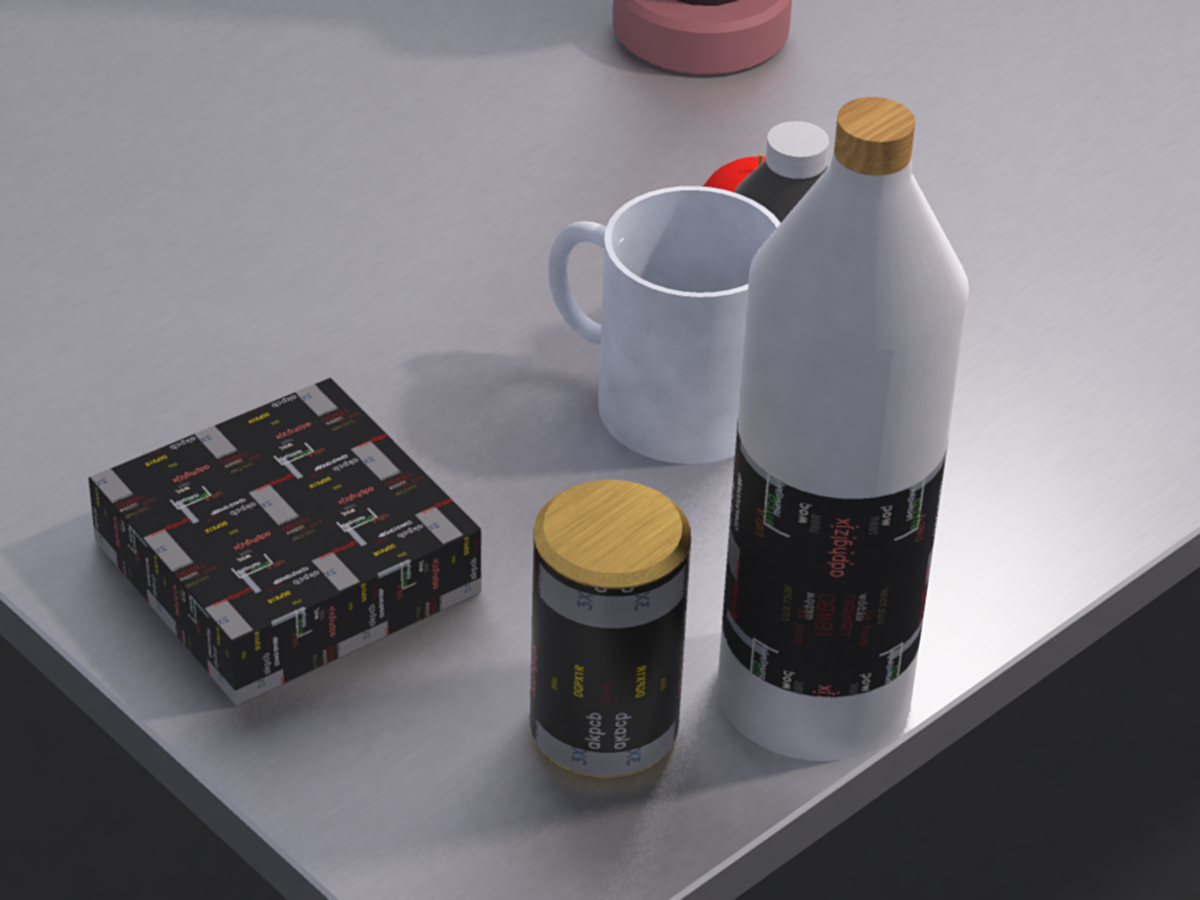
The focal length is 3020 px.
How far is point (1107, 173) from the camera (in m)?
1.670
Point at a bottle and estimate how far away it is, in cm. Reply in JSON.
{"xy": [840, 451], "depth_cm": 121.0}
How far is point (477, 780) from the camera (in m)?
1.313
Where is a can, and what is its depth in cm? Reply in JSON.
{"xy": [608, 627], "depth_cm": 125.2}
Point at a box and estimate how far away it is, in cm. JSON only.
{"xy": [285, 538], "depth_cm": 136.6}
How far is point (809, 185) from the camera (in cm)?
147.0
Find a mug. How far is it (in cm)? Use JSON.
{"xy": [664, 331], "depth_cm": 142.4}
